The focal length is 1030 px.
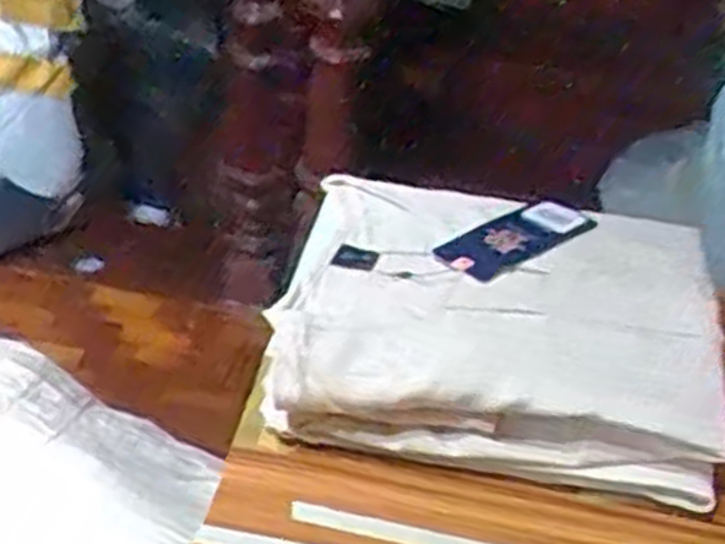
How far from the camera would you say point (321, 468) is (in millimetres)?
576

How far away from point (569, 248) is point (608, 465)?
15.6 centimetres

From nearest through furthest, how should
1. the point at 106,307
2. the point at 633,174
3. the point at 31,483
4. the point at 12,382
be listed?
1. the point at 31,483
2. the point at 12,382
3. the point at 633,174
4. the point at 106,307

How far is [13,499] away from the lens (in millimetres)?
756

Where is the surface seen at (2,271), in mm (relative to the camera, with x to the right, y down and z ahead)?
(-692, -1, 1955)

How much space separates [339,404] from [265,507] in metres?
0.068

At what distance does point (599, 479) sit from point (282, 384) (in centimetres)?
18.2

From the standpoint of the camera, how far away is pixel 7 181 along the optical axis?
1767 mm

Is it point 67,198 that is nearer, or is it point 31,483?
point 31,483

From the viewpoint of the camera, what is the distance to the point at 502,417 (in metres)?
0.549

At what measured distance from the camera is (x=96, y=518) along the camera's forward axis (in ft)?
2.516

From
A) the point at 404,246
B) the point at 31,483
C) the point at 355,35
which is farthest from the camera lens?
the point at 355,35

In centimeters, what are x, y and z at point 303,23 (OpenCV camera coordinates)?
(-8.8, -36.9, 152.5)

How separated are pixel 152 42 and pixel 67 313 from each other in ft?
1.796

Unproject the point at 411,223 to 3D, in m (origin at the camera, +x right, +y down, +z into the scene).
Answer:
(0.032, -0.031, 0.665)

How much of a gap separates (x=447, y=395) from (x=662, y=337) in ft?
0.446

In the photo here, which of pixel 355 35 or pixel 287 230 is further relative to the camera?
pixel 287 230

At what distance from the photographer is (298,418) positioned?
573 mm

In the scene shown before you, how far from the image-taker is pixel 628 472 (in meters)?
0.557

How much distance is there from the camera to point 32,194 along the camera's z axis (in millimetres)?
1788

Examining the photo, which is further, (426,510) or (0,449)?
(0,449)

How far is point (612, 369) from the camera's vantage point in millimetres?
563

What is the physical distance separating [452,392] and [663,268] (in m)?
0.189
